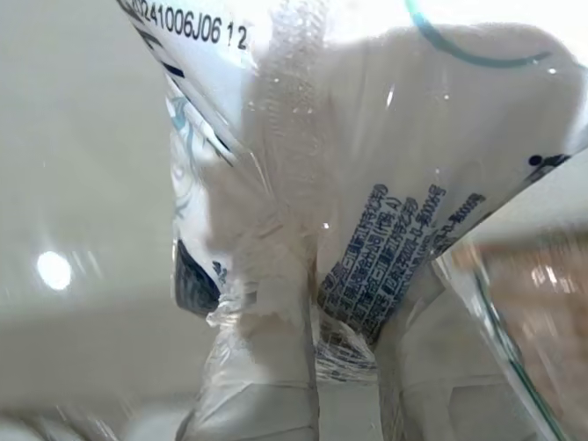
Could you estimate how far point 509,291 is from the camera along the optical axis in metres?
0.42

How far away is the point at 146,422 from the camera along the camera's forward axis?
485 millimetres

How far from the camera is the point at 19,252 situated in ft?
0.89

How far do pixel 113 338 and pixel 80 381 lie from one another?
0.185 ft

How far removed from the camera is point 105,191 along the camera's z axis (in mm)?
261

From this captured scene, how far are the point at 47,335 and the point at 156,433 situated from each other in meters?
0.14

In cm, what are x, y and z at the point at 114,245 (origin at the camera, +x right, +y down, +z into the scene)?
(-8.4, 1.2, 26.3)

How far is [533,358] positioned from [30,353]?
43.6 centimetres

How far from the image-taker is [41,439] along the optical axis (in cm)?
48.4

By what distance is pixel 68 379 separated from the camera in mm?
508

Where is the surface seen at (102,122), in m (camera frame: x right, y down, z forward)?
(-0.087, -0.044, 0.258)

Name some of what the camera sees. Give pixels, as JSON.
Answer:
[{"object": "pack", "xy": [371, 118]}]

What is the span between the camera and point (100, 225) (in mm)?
263

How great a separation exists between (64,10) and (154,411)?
355 mm

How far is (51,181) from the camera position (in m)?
0.26
